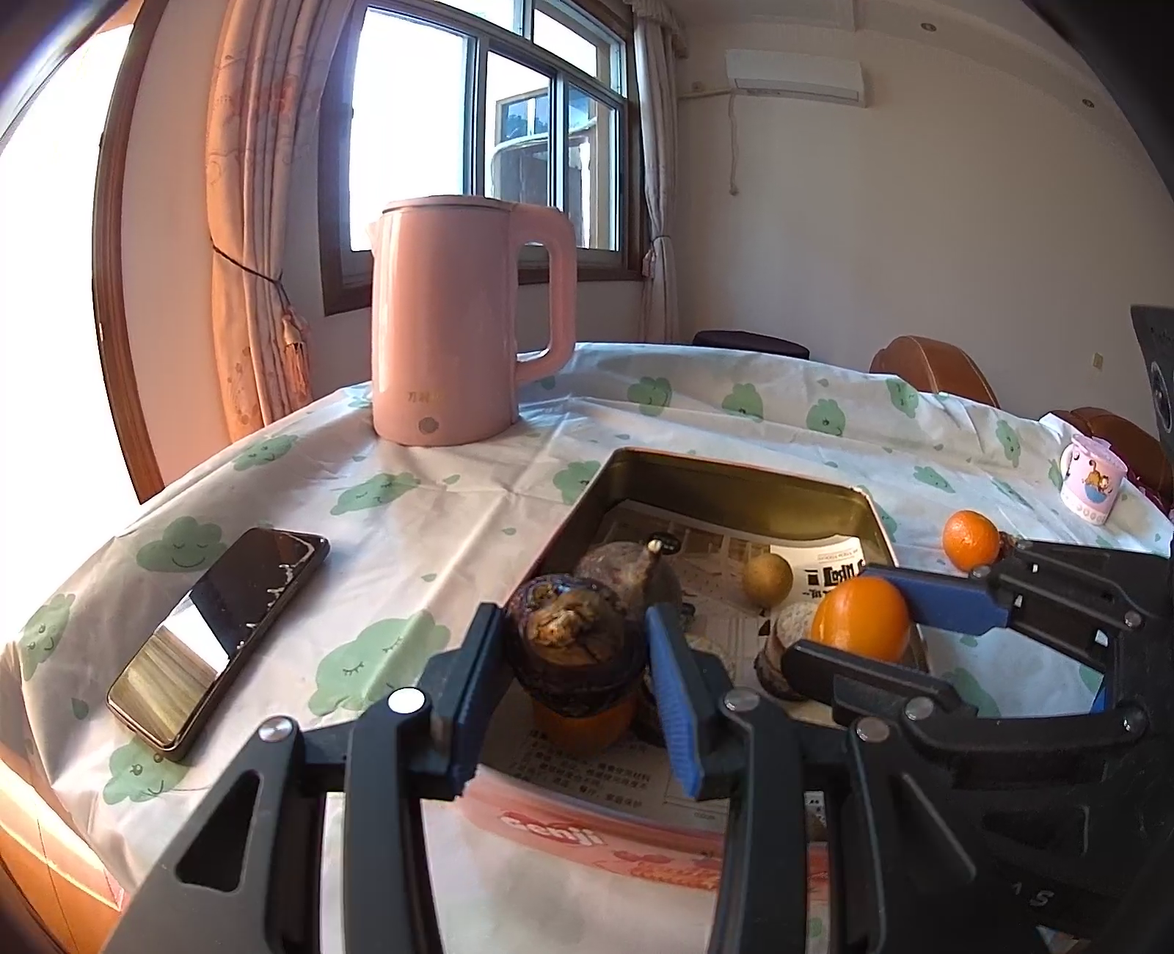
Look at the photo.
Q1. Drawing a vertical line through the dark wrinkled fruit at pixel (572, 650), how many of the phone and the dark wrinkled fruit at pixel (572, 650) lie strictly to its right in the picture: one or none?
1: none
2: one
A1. 1

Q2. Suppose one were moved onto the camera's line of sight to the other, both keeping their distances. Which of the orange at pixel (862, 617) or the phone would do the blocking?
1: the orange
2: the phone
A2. 1

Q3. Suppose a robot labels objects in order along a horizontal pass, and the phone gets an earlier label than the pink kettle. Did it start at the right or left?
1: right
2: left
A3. 2

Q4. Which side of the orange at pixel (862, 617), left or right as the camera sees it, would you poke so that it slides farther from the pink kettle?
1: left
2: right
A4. 1

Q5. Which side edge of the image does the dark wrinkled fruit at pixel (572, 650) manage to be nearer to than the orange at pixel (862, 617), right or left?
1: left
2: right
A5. 1

